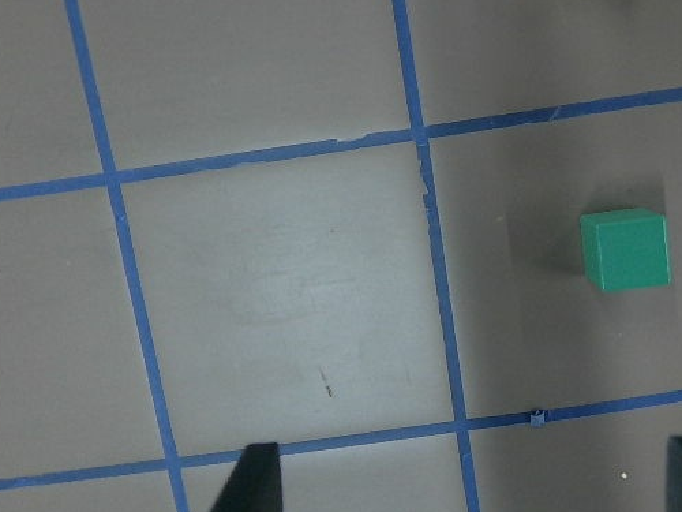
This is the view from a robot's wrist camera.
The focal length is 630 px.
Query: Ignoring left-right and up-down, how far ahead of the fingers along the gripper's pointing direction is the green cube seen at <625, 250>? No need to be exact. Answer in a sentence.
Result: The approach depth from the fingertips to the green cube seen at <625, 250> is about 0.28 meters.
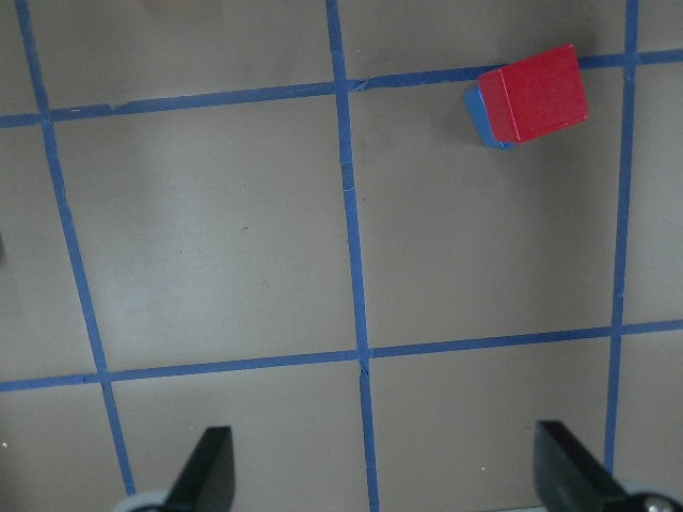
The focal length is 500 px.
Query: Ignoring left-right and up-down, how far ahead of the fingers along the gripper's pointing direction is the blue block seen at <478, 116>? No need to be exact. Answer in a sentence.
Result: The approach depth from the fingertips to the blue block seen at <478, 116> is about 0.25 meters.
